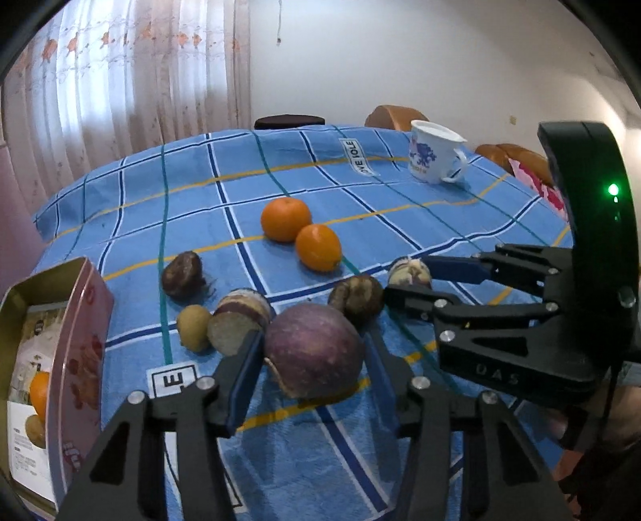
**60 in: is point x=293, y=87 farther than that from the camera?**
Yes.

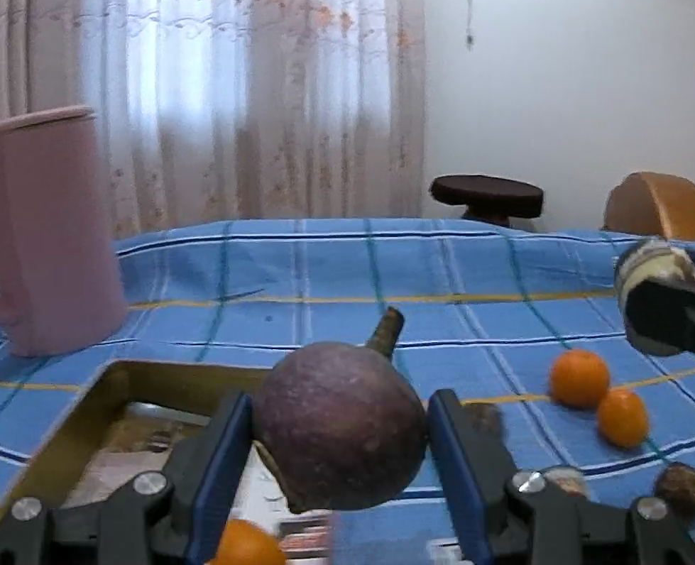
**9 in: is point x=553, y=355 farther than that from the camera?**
Yes.

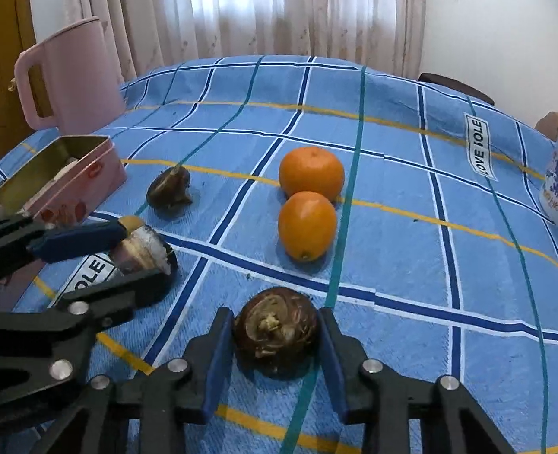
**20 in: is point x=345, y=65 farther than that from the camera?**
No.

